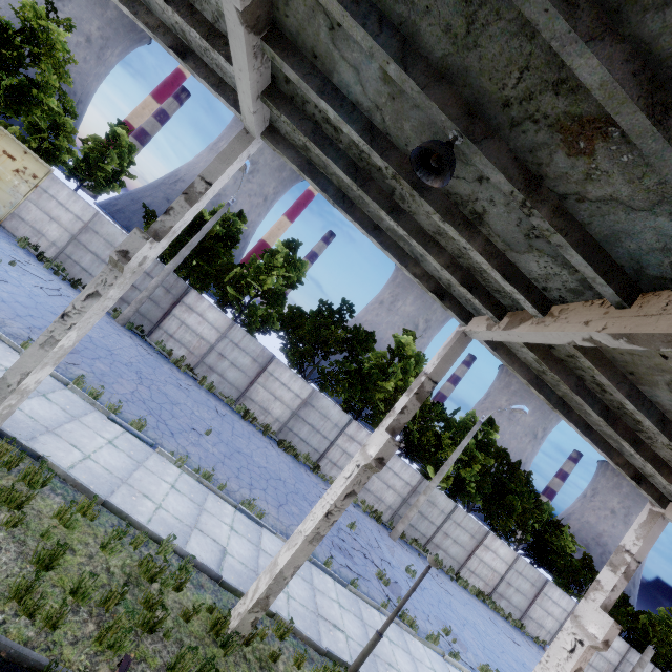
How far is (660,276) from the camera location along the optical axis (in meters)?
3.79

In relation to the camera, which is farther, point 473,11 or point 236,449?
point 236,449

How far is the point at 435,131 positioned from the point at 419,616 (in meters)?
16.3

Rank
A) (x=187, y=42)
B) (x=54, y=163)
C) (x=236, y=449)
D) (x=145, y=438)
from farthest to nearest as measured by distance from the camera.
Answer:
(x=54, y=163) → (x=236, y=449) → (x=145, y=438) → (x=187, y=42)

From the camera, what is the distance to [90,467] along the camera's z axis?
7.56 m

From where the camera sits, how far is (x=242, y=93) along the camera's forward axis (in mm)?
5414

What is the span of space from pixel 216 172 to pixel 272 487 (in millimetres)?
11750

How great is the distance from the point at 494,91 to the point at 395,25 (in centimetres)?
124

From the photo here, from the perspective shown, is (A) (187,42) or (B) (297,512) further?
(B) (297,512)

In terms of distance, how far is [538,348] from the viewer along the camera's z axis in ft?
21.0

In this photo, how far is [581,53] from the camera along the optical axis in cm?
248

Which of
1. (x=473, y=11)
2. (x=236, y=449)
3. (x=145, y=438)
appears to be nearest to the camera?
(x=473, y=11)

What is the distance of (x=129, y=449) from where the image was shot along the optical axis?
9.11 metres

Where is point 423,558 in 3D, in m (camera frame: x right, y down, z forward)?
(5.37, 13.61, 20.59)

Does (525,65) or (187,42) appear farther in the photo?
(187,42)

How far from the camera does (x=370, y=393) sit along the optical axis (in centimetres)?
2234

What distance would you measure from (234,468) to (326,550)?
4.48m

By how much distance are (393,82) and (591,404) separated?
672cm

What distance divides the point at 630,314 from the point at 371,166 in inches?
164

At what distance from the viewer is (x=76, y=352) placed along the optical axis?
1148 cm

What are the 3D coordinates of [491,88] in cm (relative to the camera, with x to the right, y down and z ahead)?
(156, -248, 337)

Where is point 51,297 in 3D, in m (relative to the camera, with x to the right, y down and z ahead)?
(-11.95, -1.61, 14.14)

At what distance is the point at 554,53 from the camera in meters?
2.82
